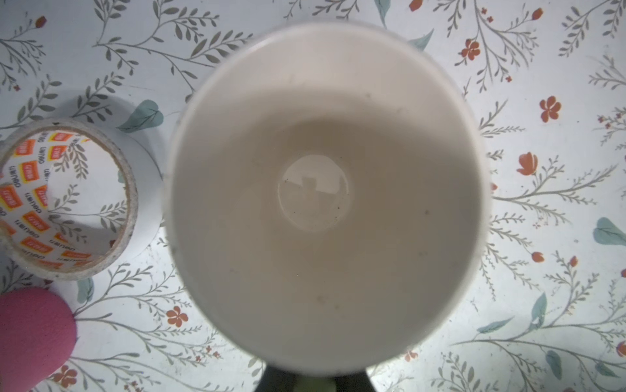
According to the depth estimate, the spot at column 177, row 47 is 15.1 centimetres from the camera.
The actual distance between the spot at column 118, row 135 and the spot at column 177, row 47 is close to 6.9 centimetres.
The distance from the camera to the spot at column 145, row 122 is 15.3 centimetres.
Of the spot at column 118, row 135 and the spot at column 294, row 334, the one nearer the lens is the spot at column 294, row 334.
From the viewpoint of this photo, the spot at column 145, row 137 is 15.3 centimetres away.
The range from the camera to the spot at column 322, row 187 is 14.1 centimetres.
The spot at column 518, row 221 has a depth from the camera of 16.2 centimetres.
